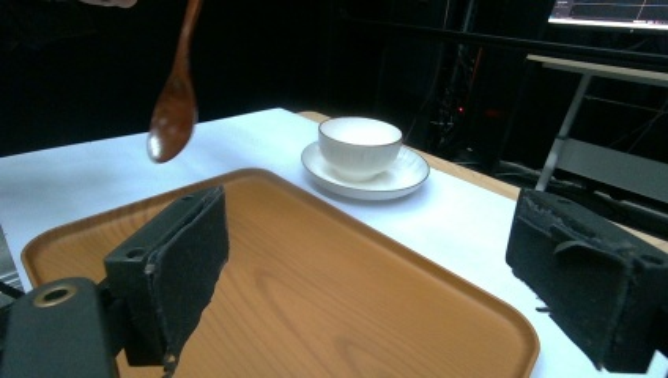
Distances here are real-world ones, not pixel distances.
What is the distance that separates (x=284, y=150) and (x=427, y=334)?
1.239ft

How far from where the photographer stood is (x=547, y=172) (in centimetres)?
159.5

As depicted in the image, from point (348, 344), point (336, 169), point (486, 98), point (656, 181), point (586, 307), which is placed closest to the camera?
point (586, 307)

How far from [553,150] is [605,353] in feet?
5.859

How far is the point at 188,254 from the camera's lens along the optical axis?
7.2cm

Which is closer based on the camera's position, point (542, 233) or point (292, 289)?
point (542, 233)

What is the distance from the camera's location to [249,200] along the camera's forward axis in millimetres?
412

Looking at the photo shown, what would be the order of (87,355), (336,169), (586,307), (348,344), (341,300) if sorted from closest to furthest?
(87,355) → (586,307) → (348,344) → (341,300) → (336,169)

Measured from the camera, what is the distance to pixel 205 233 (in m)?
0.080

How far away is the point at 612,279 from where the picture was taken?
0.205ft

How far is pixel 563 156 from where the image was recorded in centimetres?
158.6

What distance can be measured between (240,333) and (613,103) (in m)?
1.971

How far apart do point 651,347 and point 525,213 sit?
34mm

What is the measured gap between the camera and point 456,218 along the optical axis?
1.390ft

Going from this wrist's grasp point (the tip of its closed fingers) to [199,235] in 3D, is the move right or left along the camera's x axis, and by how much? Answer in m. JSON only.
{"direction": "left", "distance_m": 0.039}

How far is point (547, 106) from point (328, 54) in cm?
117.6

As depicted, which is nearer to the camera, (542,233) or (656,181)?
(542,233)

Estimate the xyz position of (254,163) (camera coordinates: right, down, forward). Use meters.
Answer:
(-0.118, -0.038, 0.512)

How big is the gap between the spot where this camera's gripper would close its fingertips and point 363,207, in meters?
0.317

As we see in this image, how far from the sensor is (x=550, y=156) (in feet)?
5.158

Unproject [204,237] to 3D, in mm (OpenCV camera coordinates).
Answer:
(-30, 11, 79)

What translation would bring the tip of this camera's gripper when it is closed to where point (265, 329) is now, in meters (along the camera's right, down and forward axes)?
(-0.060, 0.100, 0.144)

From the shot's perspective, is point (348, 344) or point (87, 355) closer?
point (87, 355)

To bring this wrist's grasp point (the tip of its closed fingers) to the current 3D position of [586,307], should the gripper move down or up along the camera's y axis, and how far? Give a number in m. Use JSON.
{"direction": "down", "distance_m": 0.017}

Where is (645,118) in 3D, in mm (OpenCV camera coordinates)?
(1406, -314, 1534)

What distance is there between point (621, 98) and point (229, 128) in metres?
1.787

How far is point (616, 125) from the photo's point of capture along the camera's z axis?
1605mm
